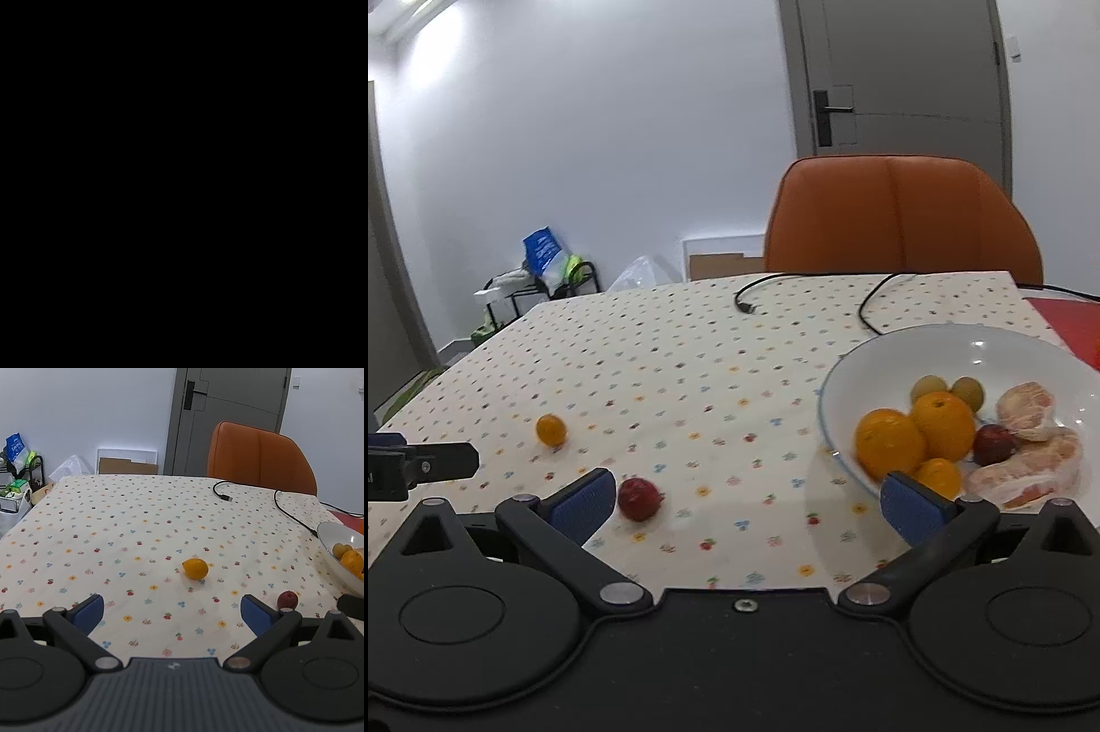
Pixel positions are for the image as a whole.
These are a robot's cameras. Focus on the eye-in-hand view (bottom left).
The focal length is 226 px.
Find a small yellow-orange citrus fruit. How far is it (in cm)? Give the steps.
Pixel: (196, 569)
Edges: (183, 569), (208, 569)
Size in the image = 208 - 183 = 25 px
Real size ≈ 2.7 cm
Distance = focal length * real size / size in the image = 226 * 2.7 / 25 = 24.4 cm
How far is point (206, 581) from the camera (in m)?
0.242
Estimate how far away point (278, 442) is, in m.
0.663
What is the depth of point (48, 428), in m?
1.334
